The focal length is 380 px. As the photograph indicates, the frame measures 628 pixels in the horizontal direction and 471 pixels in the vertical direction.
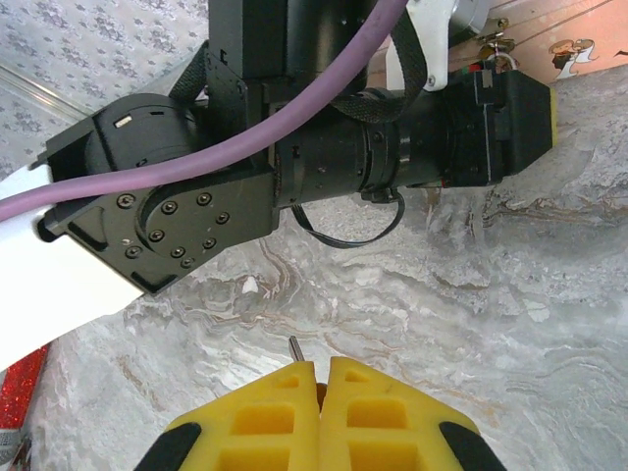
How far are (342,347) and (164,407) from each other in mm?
225

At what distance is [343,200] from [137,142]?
0.232 meters

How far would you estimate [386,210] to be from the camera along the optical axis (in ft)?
1.085

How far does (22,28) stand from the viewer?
653mm

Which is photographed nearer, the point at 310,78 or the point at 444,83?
the point at 310,78

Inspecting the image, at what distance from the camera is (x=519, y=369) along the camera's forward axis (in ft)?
0.778

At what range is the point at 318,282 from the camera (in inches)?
13.63

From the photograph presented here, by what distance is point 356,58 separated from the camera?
11.5 cm

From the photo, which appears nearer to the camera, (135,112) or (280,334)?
(135,112)

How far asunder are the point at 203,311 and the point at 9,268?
0.294 metres

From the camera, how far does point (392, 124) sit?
0.193m

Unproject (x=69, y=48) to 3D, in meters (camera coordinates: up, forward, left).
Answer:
(0.340, 0.687, 0.446)

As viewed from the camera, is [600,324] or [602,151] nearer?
[600,324]

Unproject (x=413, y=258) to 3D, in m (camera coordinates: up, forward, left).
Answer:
(-0.018, 0.302, -0.077)

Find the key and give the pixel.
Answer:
(293,347)

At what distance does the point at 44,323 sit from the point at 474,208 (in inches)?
10.68

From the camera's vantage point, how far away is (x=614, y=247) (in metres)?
0.230

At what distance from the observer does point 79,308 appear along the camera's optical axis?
0.157 m
